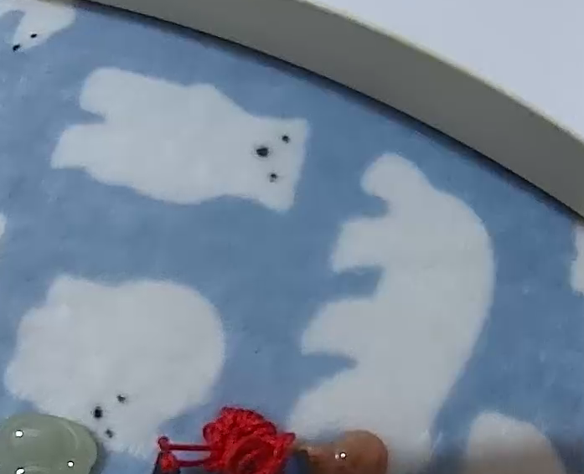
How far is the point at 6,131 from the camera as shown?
0.153 m

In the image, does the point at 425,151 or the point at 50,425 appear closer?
the point at 50,425

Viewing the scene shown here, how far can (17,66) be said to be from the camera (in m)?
0.161

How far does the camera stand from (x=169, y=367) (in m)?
0.135

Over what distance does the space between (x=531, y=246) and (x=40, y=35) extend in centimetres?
18.5

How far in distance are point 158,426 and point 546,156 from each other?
0.453 feet

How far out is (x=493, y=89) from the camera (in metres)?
0.129

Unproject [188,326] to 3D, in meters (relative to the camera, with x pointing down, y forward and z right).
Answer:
(0.024, 0.139, -0.029)

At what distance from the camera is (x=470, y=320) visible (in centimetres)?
14.7

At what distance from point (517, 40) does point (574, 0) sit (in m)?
0.053

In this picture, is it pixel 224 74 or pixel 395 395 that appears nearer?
pixel 395 395

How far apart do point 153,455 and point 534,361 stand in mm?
118

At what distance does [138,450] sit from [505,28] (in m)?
0.197

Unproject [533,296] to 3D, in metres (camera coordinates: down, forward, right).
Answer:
(0.016, 0.151, 0.077)

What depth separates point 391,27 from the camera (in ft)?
0.569

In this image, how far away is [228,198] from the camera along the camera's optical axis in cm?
15.1

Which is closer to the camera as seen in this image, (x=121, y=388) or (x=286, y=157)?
(x=121, y=388)

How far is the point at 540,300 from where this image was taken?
0.150 meters

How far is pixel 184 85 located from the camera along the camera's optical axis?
0.529 ft

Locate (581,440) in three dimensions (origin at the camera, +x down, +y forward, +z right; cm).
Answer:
(6.0, 13.9, 9.6)

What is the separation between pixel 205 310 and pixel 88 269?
0.121 feet

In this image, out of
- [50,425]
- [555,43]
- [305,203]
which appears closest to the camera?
[50,425]

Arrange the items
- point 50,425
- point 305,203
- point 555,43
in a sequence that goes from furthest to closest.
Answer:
point 555,43
point 305,203
point 50,425
